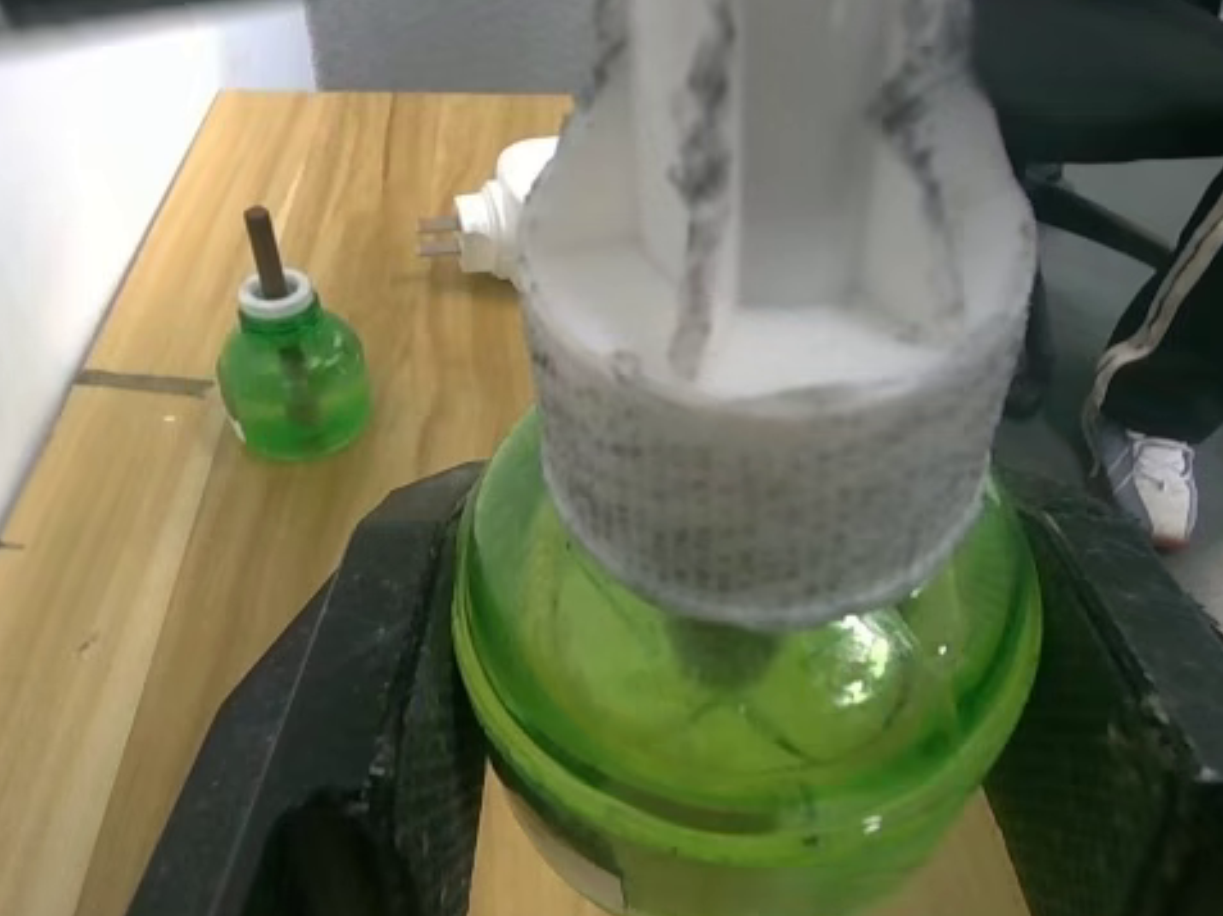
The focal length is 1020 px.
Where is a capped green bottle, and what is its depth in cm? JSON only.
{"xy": [744, 686], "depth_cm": 6.1}
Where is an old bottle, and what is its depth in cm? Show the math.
Position in the image: (296, 373)
Edge pixels: (226, 343), (344, 321)
Size in the image = √((344 - 226)² + (343 - 321)²) = 120 px
True size ≈ 3.5 cm
Distance = focal length × true size / size in the image = 1020 × 3.5 / 120 = 29.8 cm
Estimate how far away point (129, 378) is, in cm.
36.9
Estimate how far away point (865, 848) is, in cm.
6.4
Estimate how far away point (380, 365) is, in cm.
37.1
